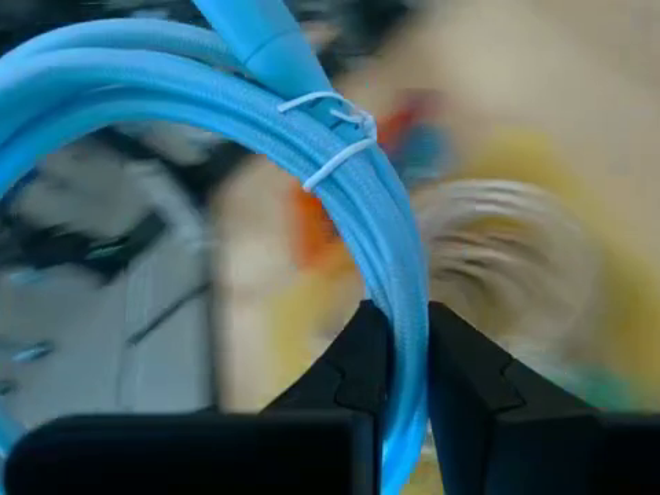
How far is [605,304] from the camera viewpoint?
26.4cm

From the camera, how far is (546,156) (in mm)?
333

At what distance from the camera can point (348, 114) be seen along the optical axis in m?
0.09

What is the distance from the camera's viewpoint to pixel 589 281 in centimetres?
27.1

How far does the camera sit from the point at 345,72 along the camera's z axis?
1.842 ft

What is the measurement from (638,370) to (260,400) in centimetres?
31.9

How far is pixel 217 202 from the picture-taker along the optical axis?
64.4 centimetres

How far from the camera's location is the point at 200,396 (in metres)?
0.50

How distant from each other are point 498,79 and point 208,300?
409 mm

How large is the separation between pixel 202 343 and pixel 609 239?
1.429 ft

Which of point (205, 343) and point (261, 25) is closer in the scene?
point (261, 25)

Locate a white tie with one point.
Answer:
[337,138]

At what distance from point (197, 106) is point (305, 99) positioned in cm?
2.2

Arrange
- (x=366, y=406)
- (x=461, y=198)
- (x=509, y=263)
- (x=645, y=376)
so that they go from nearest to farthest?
(x=366, y=406)
(x=645, y=376)
(x=509, y=263)
(x=461, y=198)

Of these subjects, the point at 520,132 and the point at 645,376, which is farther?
the point at 520,132

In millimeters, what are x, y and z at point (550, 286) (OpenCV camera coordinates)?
(141, 25, 274)

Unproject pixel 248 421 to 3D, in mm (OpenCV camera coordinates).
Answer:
(-6, 13, 35)

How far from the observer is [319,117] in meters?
0.09
